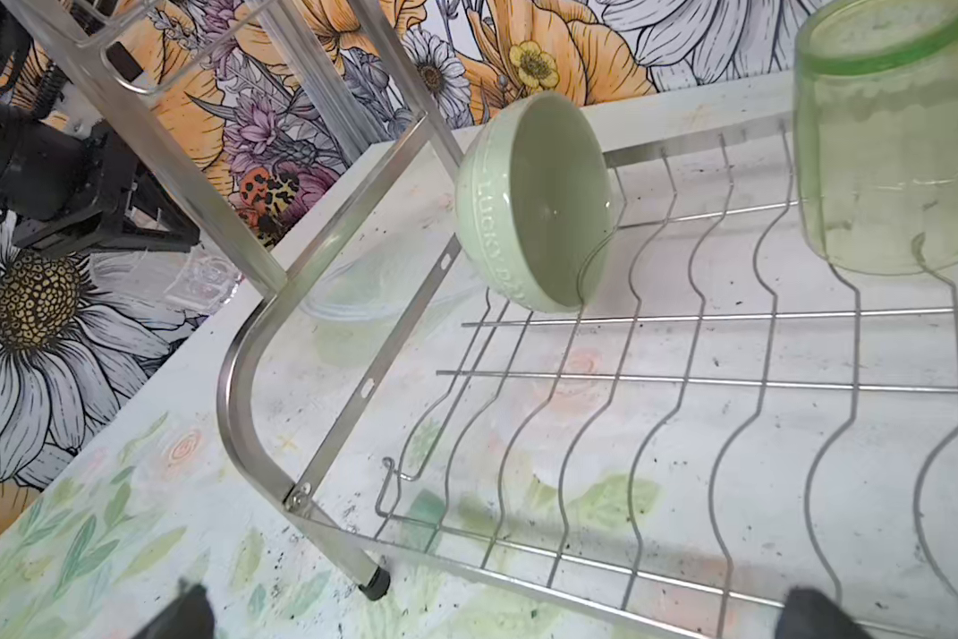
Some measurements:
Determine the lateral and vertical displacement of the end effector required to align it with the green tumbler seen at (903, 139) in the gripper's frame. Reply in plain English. Aligning the claw with the green tumbler seen at (903, 139) in the gripper's own frame takes 15.6 cm to the right and 3.0 cm up.
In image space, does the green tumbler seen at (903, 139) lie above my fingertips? Yes.
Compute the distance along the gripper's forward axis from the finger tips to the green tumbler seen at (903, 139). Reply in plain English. Ignoring sideways offset, the green tumbler seen at (903, 139) is ahead of the fingertips along the gripper's axis by 16.1 cm.
